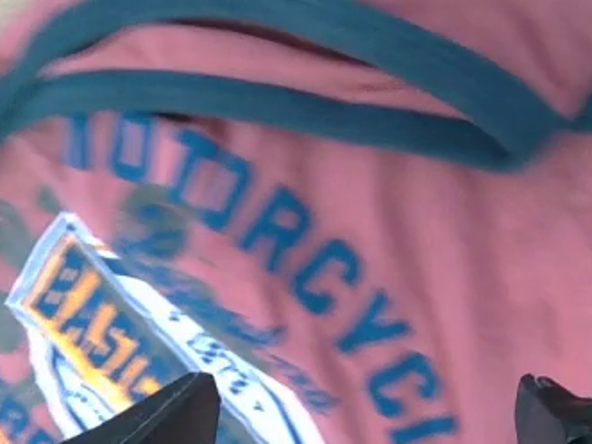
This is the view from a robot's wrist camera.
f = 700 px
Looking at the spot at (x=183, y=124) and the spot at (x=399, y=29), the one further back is the spot at (x=183, y=124).
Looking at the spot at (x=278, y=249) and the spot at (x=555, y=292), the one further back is the spot at (x=278, y=249).
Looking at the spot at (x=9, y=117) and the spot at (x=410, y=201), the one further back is the spot at (x=9, y=117).
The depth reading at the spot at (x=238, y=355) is 286mm.
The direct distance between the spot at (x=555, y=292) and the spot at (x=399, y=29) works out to 99mm.
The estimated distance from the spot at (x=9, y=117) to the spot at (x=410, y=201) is 163mm.
